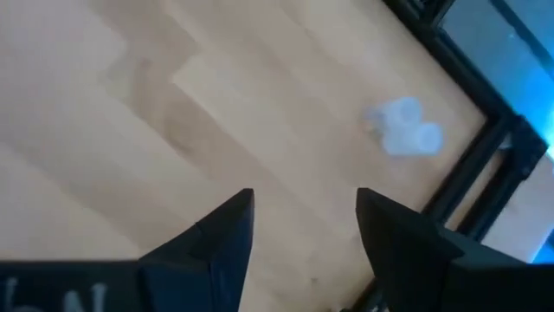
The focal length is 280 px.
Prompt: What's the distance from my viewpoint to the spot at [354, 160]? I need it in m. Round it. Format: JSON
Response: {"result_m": 0.33}

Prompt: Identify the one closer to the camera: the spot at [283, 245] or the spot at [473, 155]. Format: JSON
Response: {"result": "spot at [283, 245]"}

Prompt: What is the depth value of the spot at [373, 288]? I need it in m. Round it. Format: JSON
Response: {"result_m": 0.32}

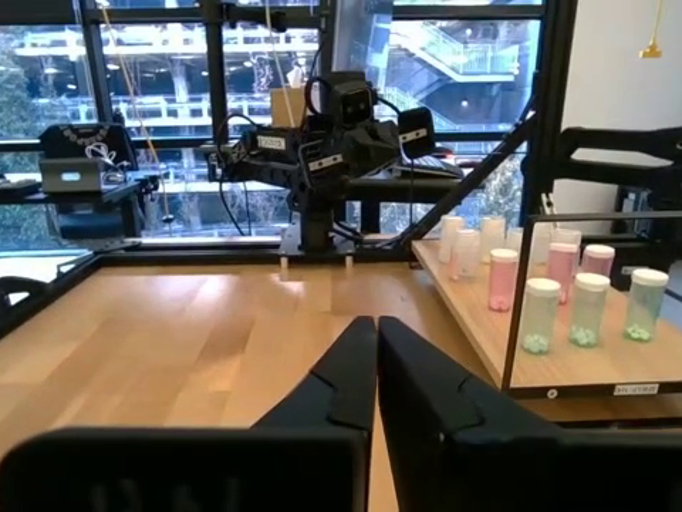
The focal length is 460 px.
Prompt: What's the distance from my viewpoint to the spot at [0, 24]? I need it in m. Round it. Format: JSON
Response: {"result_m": 3.03}

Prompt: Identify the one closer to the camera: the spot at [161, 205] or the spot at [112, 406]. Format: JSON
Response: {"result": "spot at [112, 406]"}

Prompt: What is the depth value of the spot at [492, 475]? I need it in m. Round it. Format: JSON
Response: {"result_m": 0.04}

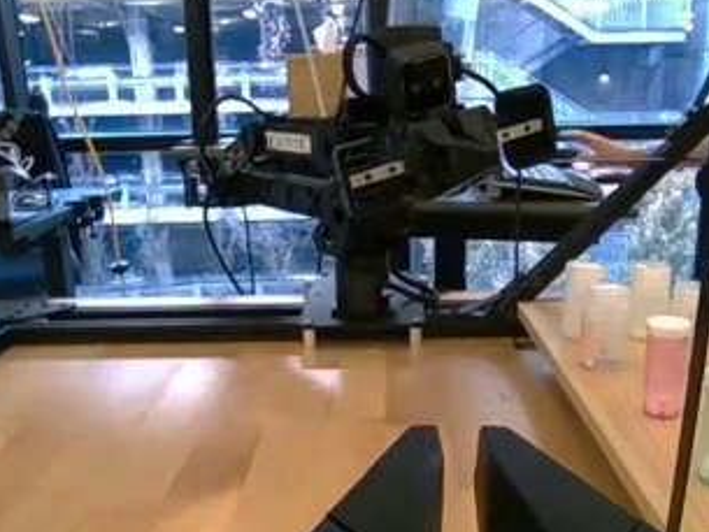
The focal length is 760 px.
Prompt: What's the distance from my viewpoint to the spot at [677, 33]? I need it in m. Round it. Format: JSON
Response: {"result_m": 3.39}

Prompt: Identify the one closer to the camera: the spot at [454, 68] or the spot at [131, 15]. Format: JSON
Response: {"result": "spot at [454, 68]"}

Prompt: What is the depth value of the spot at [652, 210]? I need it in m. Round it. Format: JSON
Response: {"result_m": 0.78}

